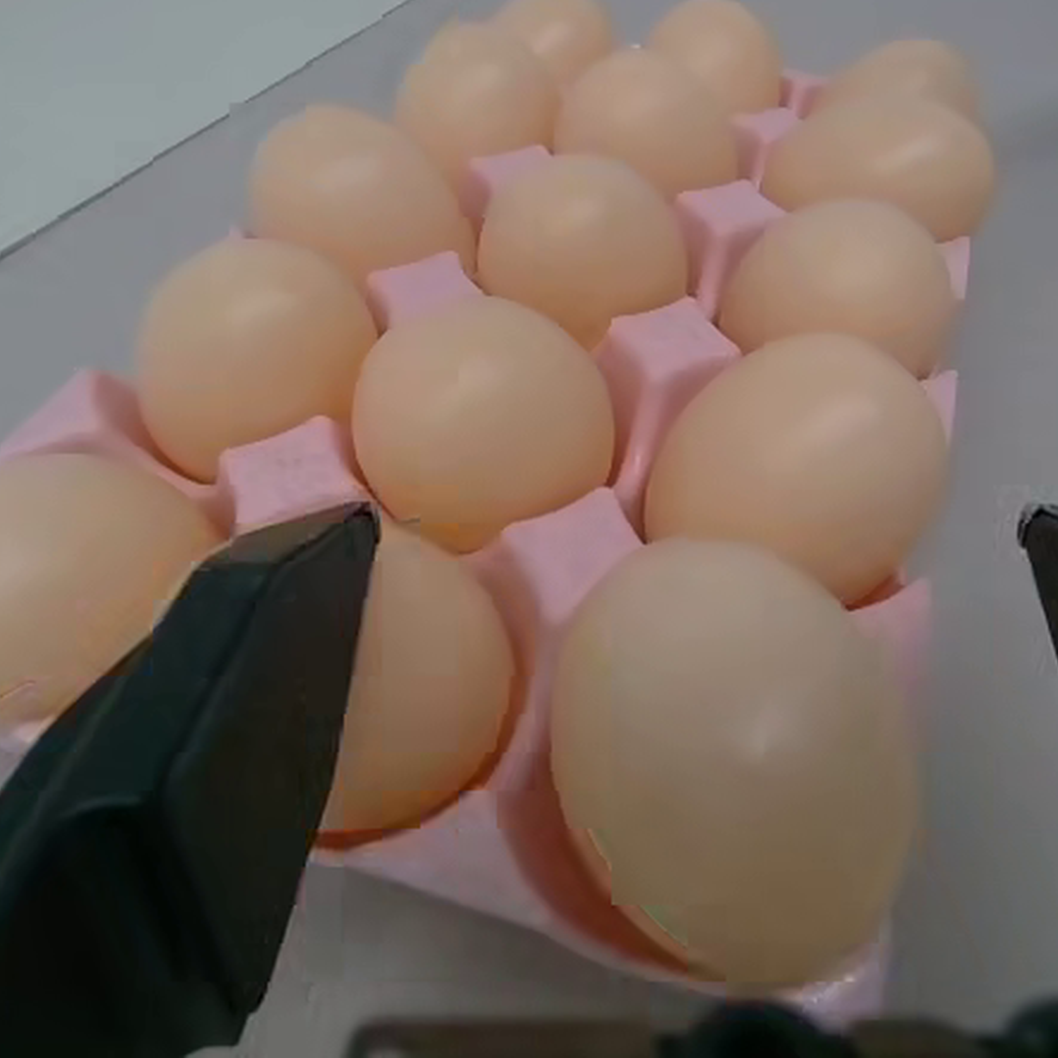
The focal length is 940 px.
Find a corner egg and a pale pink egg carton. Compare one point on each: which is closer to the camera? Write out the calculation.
Corner egg: at (732, 758), depth ≈ 8.2 cm
Pale pink egg carton: at (672, 357), depth ≈ 14.7 cm
Compare the depths: 8.2 < 14.7
Closer to the camera: corner egg
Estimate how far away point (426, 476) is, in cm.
12.3
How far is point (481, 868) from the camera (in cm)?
9.5
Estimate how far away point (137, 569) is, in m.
0.11
